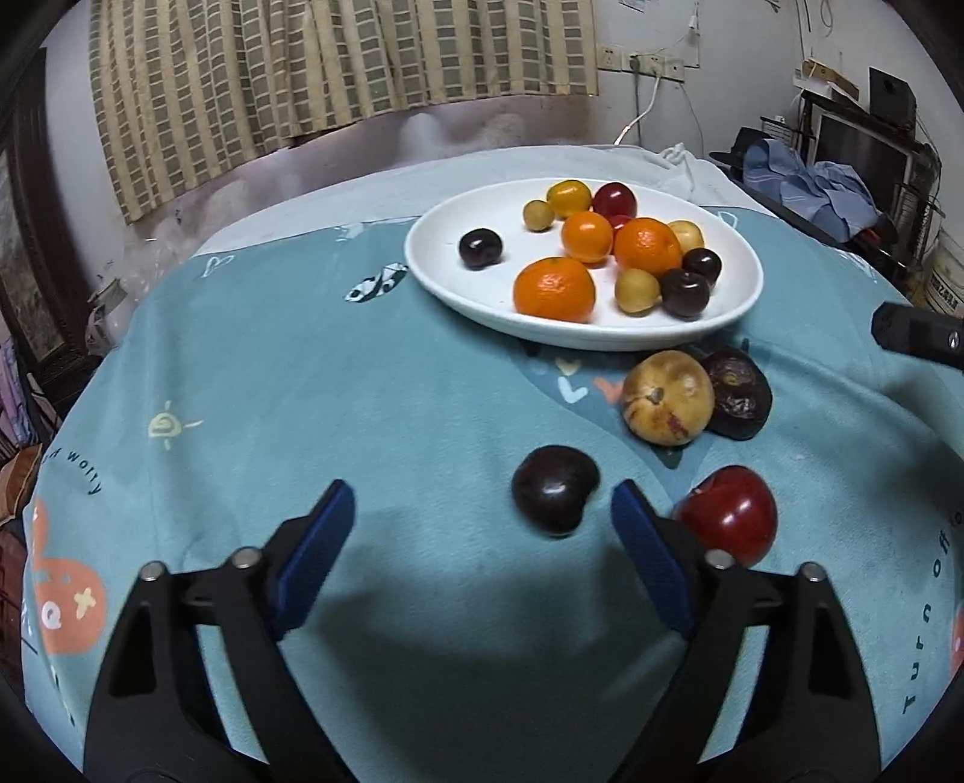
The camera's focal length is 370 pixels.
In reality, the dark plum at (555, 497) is 2.8 centimetres wide.
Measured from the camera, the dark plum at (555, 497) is 11.9 centimetres away.
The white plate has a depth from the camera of 25.7 centimetres.
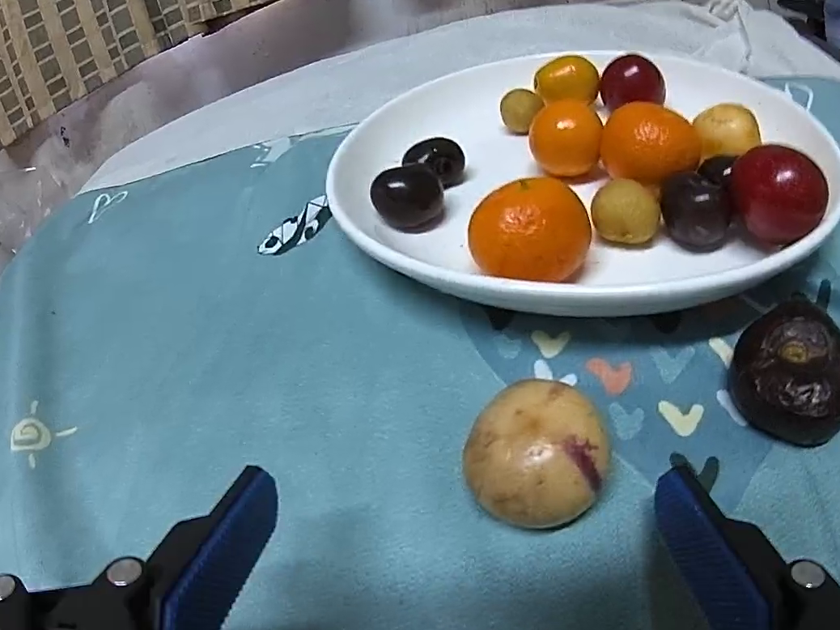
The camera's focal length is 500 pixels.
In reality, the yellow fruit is 3.7 centimetres wide.
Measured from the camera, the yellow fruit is 11.7 centimetres away.
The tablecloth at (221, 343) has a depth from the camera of 20.7 centimetres.
